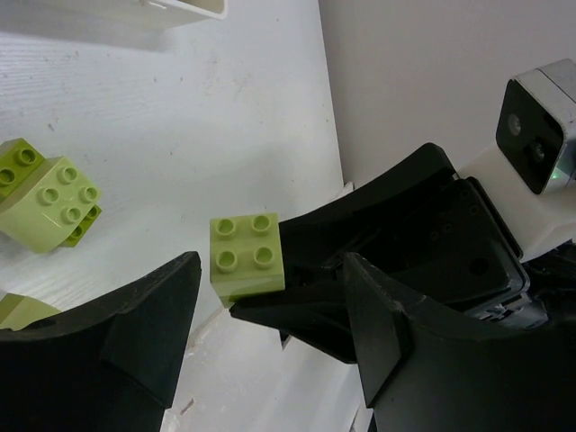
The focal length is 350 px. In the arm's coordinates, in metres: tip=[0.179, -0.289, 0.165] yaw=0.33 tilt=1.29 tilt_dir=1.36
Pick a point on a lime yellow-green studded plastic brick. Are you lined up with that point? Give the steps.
Lime yellow-green studded plastic brick: pixel (247, 267)
Going straight down, the gripper lands at: (268, 259)
Error right in the image ~ -0.002 m
Error up in the image ~ -0.003 m
Image right, in the arm's axes = (cos(yaw), sin(yaw)) = (cos(0.33), sin(0.33)) = (0.946, 0.324)
Image up, in the arm's axes = (-sin(yaw), cos(yaw)) = (-0.324, 0.946)
Move = error right * image right + error up * image up = -0.002 * (0.946, 0.324) + (-0.003) * (-0.324, 0.946) = (-0.001, -0.003) m
Goal = tip + move = (0.179, -0.289) + (-0.001, -0.003) = (0.178, -0.292) m
Length of the move = sqrt((-0.001)**2 + (-0.003)**2) = 0.003 m
Lined up (within 0.02 m)? 0.003 < 0.02, so yes
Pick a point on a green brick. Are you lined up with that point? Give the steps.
Green brick: pixel (21, 310)
Going straight down, the gripper lands at: (268, 259)
Error right in the image ~ -0.031 m
Error up in the image ~ -0.029 m
Image right, in the arm's axes = (cos(yaw), sin(yaw)) = (cos(0.33), sin(0.33)) = (0.946, 0.324)
Image up, in the arm's axes = (-sin(yaw), cos(yaw)) = (-0.324, 0.946)
Move = error right * image right + error up * image up = -0.031 * (0.946, 0.324) + (-0.029) * (-0.324, 0.946) = (-0.020, -0.037) m
Goal = tip + move = (0.179, -0.289) + (-0.020, -0.037) = (0.159, -0.326) m
Length of the move = sqrt((-0.020)**2 + (-0.037)**2) = 0.042 m
Lined up (within 0.02 m)? 0.042 >= 0.02, so no
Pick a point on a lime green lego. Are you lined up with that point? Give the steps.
Lime green lego: pixel (70, 242)
Going straight down, the gripper lands at: (268, 259)
Error right in the image ~ -0.003 m
Error up in the image ~ 0.009 m
Image right, in the arm's axes = (cos(yaw), sin(yaw)) = (cos(0.33), sin(0.33)) = (0.946, 0.324)
Image up, in the arm's axes = (-sin(yaw), cos(yaw)) = (-0.324, 0.946)
Move = error right * image right + error up * image up = -0.003 * (0.946, 0.324) + 0.009 * (-0.324, 0.946) = (-0.006, 0.008) m
Goal = tip + move = (0.179, -0.289) + (-0.006, 0.008) = (0.173, -0.281) m
Length of the move = sqrt((-0.006)**2 + 0.008**2) = 0.010 m
Lined up (within 0.02 m)? 0.010 < 0.02, so yes
